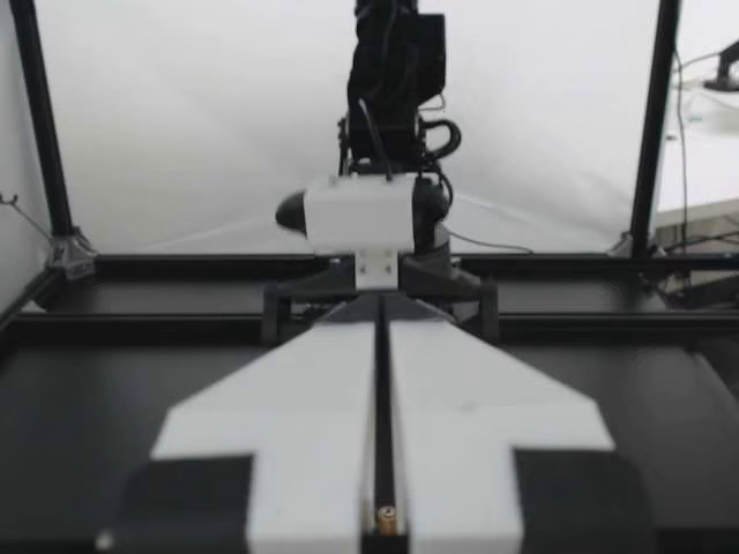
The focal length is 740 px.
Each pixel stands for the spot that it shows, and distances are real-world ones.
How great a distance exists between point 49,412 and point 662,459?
0.511 m

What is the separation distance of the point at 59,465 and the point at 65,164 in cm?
47.0

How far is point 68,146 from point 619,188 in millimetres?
682

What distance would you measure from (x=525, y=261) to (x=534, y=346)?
0.185 metres

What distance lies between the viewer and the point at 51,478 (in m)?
0.563

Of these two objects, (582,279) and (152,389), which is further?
(582,279)

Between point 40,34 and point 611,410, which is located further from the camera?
point 40,34

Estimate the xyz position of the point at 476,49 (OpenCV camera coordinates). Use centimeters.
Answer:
(9.7, -25.9, 84.9)

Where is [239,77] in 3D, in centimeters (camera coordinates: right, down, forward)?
(-18.0, -23.1, 86.9)

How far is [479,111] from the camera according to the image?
88.1 cm

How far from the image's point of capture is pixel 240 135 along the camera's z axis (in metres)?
0.897

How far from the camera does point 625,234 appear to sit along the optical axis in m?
0.924

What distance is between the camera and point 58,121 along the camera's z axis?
89.5 centimetres

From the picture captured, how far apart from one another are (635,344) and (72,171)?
0.697 metres

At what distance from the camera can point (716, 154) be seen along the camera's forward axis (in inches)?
47.53

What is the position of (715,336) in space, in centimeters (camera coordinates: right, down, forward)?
(32.0, 6.3, 73.0)

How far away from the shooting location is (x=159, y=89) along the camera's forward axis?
2.878ft

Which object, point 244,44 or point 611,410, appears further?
point 244,44

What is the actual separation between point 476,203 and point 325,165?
0.195 metres

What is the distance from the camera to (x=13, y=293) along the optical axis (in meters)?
0.850

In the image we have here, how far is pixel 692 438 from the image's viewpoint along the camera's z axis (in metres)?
0.590
